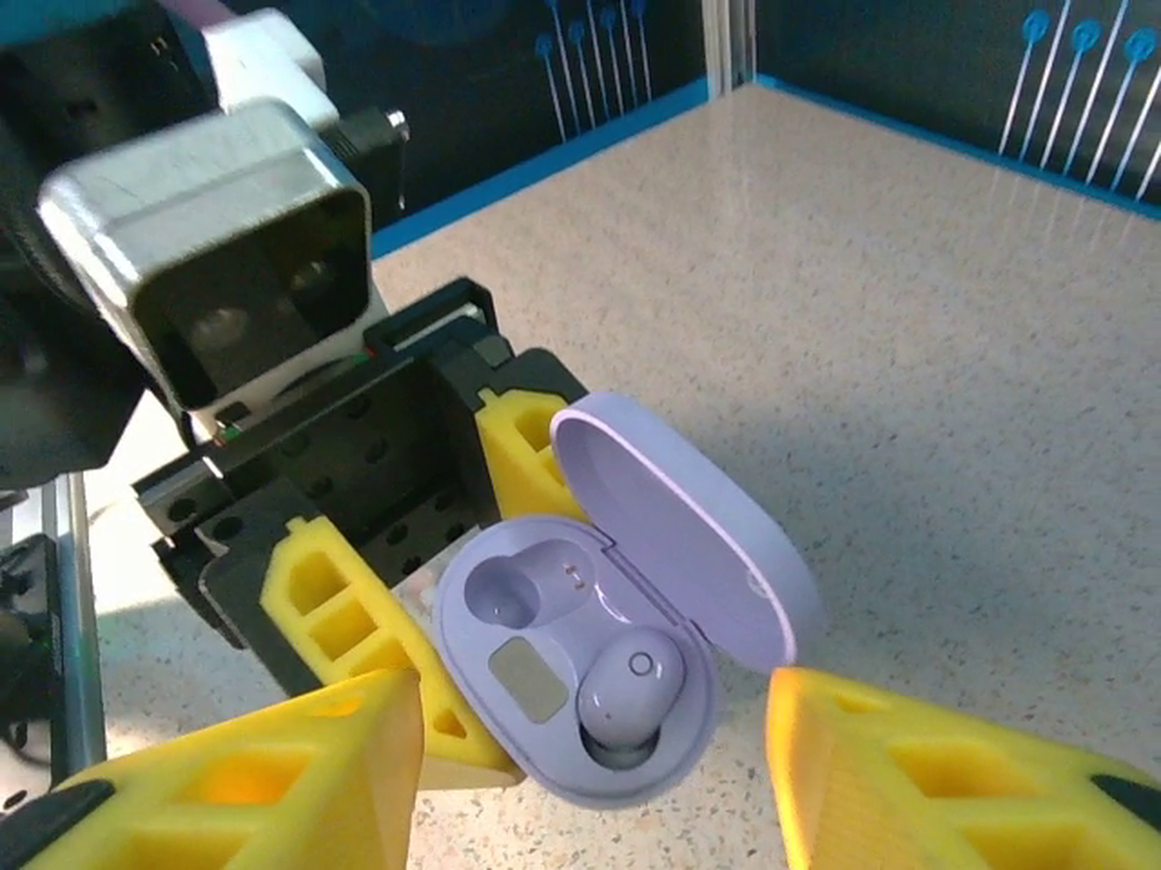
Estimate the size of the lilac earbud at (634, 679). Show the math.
Physical size ≈ 2.4 cm
Endpoints: (596, 758), (658, 631)
Size in the image = √((658 - 596)² + (758 - 631)²) = 141 px
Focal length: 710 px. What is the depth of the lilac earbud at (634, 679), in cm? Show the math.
Distance from the camera = focal length × physical size / size in the image = 710 × 2.4 / 141 = 12.1 cm
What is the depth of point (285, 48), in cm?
13.6
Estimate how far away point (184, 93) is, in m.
0.18
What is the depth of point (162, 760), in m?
0.07
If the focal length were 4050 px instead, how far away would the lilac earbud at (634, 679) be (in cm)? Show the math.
Distance from the camera = focal length × physical size / size in the image = 4050 × 2.4 / 141 = 68.9 cm
